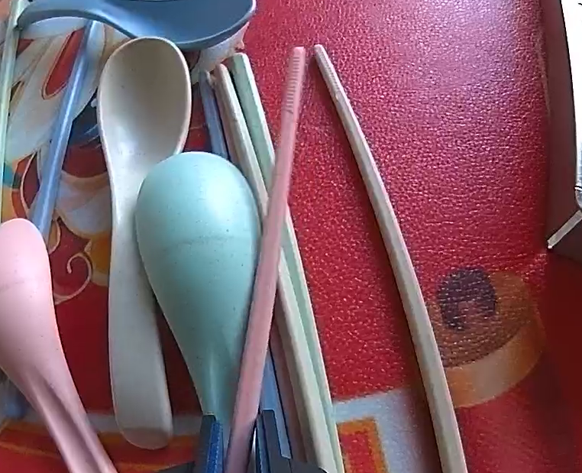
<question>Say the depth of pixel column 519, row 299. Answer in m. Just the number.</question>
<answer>0.140</answer>
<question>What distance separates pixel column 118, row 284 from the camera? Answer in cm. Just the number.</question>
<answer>13.2</answer>
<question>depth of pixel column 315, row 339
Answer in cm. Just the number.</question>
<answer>13.8</answer>
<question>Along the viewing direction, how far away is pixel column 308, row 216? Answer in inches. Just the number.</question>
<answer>6.2</answer>
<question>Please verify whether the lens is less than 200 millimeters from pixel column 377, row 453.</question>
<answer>Yes.</answer>
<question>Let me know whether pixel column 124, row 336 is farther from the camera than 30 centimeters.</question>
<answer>No.</answer>
